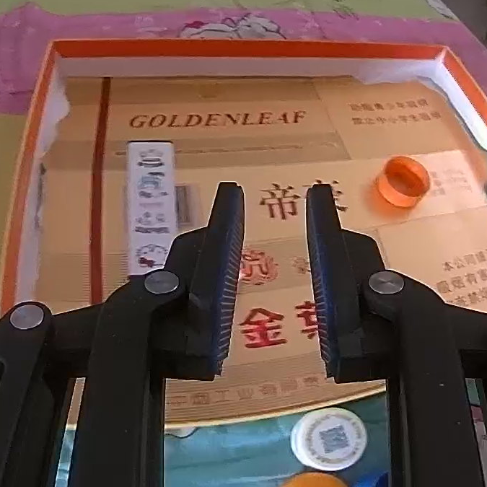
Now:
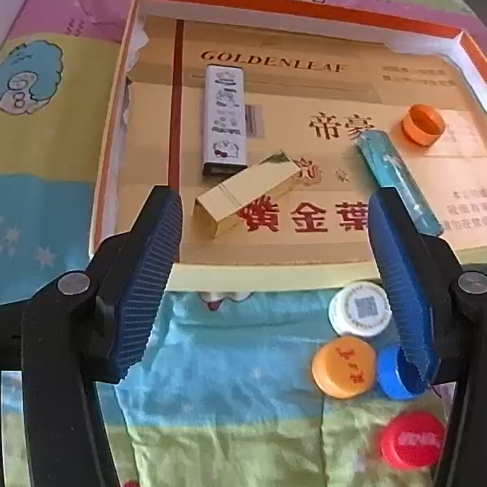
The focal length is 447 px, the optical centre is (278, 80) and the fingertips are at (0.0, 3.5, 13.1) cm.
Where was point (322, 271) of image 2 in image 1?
[278, 396]
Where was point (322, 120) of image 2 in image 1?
[276, 195]
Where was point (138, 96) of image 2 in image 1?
[52, 188]
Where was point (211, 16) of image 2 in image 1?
[139, 70]
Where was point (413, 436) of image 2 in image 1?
out of view
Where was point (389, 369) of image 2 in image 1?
out of view
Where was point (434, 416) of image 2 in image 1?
out of view
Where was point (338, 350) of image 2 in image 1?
out of view
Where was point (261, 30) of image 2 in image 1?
[201, 79]
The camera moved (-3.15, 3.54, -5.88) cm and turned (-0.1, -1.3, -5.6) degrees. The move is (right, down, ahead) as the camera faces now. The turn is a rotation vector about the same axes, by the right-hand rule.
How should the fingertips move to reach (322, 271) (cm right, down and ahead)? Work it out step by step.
In image 1: (278, 396)
Lens distortion: too large to triangulate
Estimated depth ≈ 18.9 cm
Right of the camera ≈ 2.0 cm
Down from the camera ≈ 8.7 cm
Offset = (right, down, depth) − fingertips = (2.0, 8.7, 18.9) − (0.0, 3.5, 13.1) = (2.0, 5.2, 5.8) cm
Between the fingers? no
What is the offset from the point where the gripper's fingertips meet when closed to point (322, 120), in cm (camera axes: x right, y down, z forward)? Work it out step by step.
In image 1: (276, 195)
Lens distortion: small
With the camera's turn undone = (276, 195) rotated by (0.1, 1.3, 5.6) degrees = (275, 194)
Parallax in y = 194 − 120 = 74 px
Pixels from centre = 194 − 80 = 114 px
Depth = (focal length × move down − pixels from centre × move ahead) / parallax = (447 × 3.54 − 114 × (-5.88)) / 74 = (1582.38 − (-670.32)) / 74 = 2252.7 / 74 = 30.4 cm
Right of the camera = (x − centre x) × depth / focal length = (322 − 278) × 30.4 / 447 = 3.0 cm
Down from the camera = (y − centre y) × depth / focal length = (120 − 80) × 30.4 / 447 = 2.7 cm
Offset = (right, down, depth) − fingertips = (3.0, 2.7, 30.4) − (0.0, 3.5, 13.1) = (3.0, -0.8, 17.3) cm
Between the fingers? no
